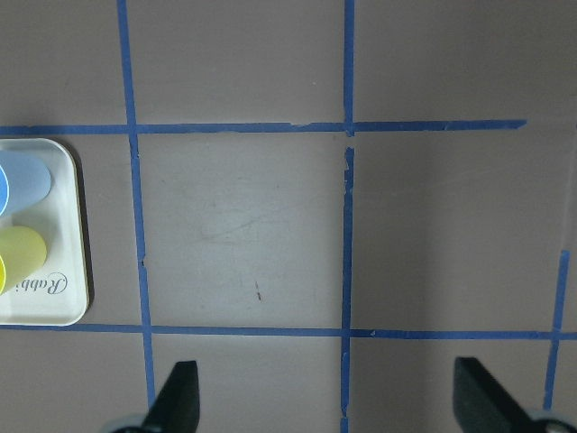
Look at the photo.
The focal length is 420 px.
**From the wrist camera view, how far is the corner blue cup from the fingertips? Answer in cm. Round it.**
40 cm

